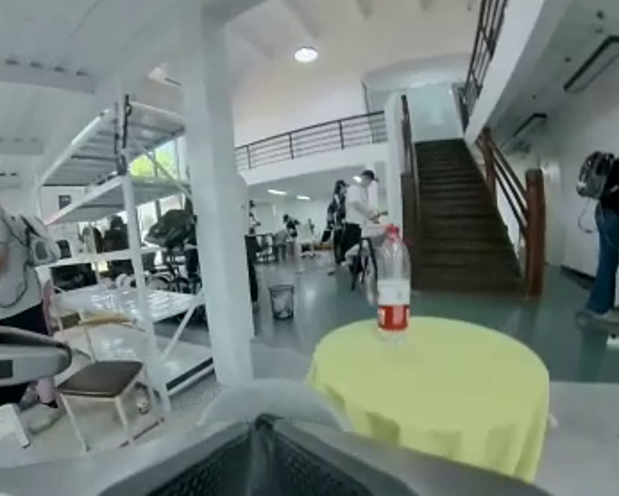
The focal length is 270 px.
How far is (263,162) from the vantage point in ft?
25.00

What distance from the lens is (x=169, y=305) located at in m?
1.64

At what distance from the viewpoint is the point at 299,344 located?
1729mm

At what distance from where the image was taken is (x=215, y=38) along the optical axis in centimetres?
155.0

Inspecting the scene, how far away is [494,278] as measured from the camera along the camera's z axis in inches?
111.57

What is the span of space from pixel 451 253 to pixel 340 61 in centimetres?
590.6

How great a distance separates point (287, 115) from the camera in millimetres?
7206

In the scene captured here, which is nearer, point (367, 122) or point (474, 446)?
point (474, 446)

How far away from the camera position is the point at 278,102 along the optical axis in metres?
7.21

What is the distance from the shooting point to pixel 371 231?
322.5 centimetres

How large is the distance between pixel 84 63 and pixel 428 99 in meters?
7.62

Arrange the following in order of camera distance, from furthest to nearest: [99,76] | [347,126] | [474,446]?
[347,126] > [99,76] > [474,446]

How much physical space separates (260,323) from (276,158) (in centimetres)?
622.6

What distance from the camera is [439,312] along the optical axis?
223.4 centimetres

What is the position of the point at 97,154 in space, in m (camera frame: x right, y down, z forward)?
(-1.606, -0.791, 1.691)

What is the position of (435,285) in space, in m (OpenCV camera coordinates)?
(1.436, 0.395, 2.970)

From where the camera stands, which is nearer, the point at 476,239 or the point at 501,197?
the point at 476,239

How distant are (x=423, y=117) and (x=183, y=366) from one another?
25.936ft

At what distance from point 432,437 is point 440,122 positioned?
8.04 m

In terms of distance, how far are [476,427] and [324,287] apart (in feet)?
10.16

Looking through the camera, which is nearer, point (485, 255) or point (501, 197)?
point (485, 255)

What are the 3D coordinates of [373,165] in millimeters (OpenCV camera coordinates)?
(1551, -1995, 6558)

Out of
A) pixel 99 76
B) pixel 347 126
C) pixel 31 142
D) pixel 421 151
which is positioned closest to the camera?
pixel 99 76
